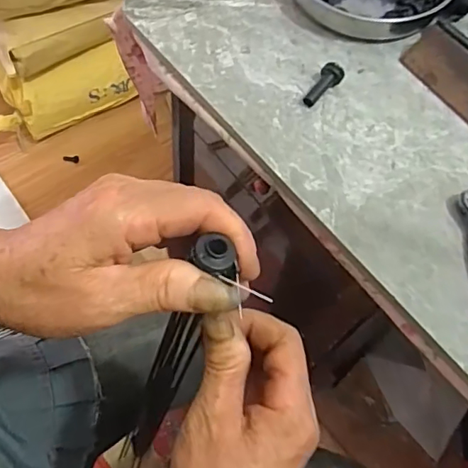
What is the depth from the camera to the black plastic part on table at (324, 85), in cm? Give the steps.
Edge pixels: (302, 103), (340, 65)
Real size across the view ≈ 4.2 cm
Size in pixels = sqrt((340 - 302)^2 + (103 - 65)^2) = 54 px
Focal length ≈ 520 px
Distance = focal length * real size / size in pixels = 520 * 4.2 / 54 = 40.4 cm
